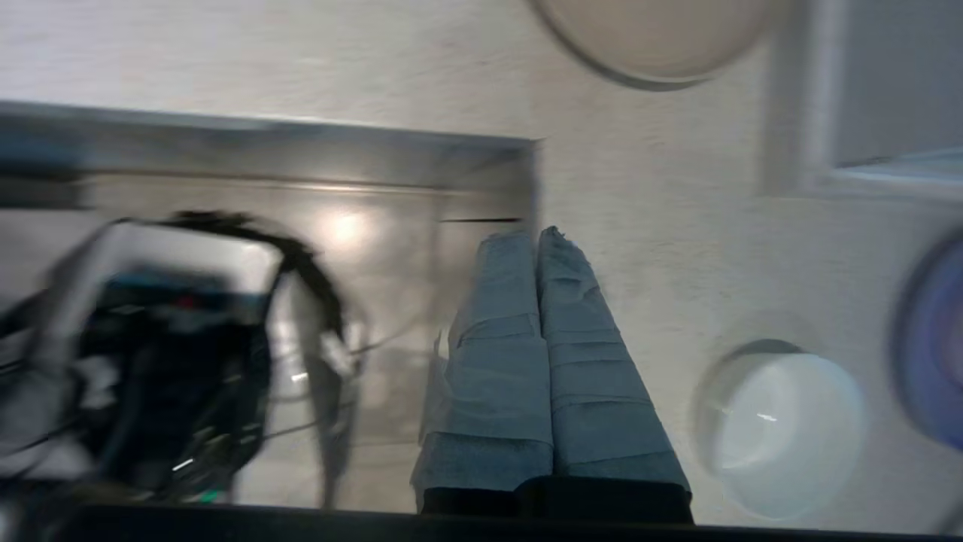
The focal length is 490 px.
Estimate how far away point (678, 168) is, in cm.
35.1
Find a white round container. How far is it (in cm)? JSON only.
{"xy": [783, 433], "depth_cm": 37.9}
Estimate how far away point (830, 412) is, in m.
0.37
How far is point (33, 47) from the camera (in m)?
0.26
